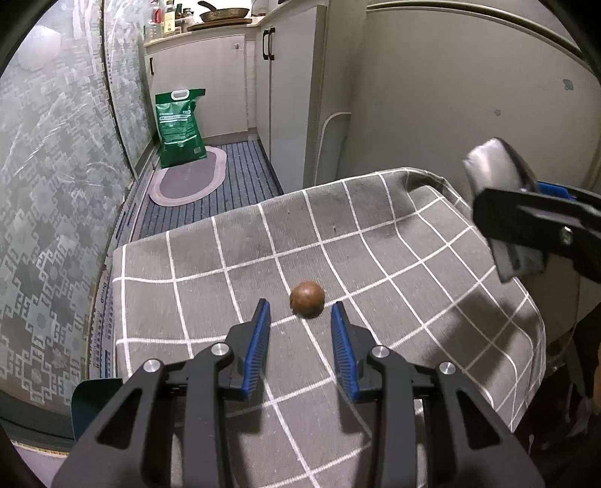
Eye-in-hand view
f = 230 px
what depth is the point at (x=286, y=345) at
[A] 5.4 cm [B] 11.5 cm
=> B
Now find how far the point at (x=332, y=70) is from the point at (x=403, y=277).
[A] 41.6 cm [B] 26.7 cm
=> A
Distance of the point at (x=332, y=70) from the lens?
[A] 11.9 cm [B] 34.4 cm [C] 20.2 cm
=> B
